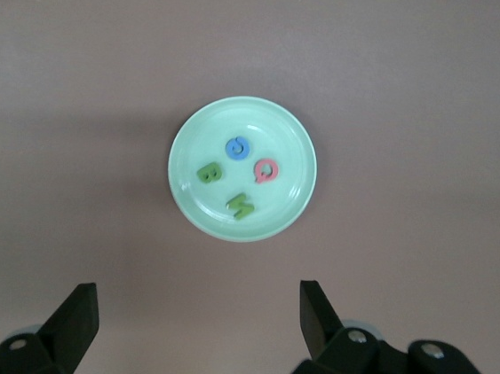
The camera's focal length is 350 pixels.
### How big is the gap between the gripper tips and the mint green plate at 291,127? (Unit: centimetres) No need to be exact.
33

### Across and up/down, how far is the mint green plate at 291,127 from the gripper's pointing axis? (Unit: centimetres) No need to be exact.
right: 11, then up: 7

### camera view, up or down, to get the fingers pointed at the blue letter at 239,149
up

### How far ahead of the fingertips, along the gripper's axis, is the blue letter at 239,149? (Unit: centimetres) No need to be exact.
32

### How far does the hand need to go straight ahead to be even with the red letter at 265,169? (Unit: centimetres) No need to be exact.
32

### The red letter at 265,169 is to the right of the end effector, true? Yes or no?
yes

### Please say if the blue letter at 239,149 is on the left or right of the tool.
right

